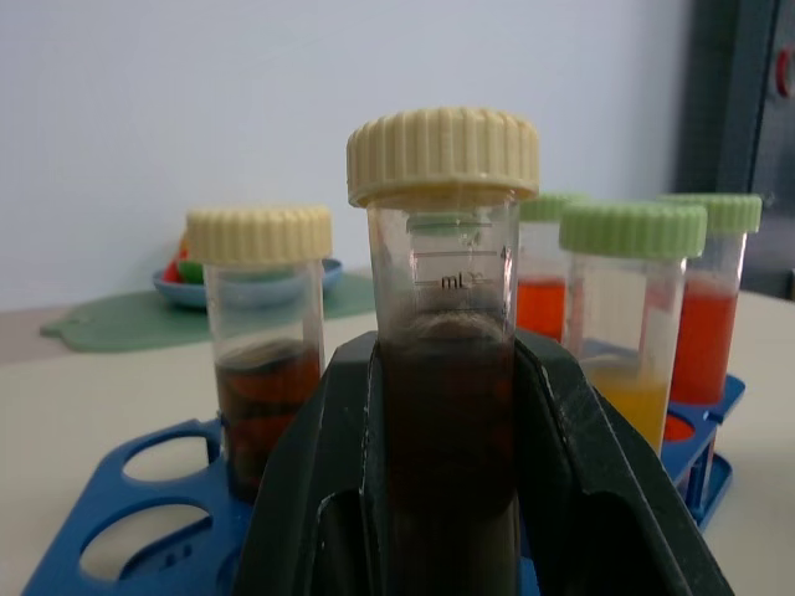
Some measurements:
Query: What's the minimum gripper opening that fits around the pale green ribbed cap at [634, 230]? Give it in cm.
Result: 1.3 centimeters
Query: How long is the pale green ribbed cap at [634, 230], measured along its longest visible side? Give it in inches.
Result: 1.3 inches
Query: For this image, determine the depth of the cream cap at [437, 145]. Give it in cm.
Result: 7.3 centimeters
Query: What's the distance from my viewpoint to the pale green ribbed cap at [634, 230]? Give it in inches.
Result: 4.6 inches
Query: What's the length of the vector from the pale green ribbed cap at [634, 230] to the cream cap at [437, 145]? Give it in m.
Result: 0.068 meters
